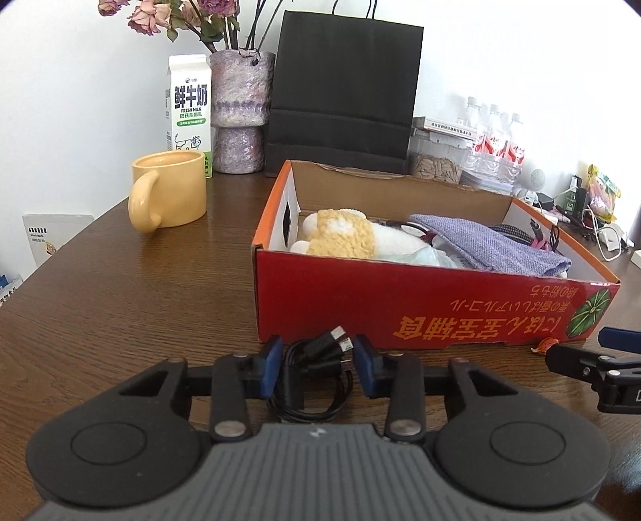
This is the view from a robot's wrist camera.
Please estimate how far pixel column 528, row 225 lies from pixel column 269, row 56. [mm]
504 millimeters.
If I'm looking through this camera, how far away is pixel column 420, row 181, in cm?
35.6 centimeters.
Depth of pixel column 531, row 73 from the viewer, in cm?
47.4 centimeters.
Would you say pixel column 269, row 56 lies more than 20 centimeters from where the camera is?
Yes.
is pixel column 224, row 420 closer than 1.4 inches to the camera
No.
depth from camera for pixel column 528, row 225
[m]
0.327 meters.
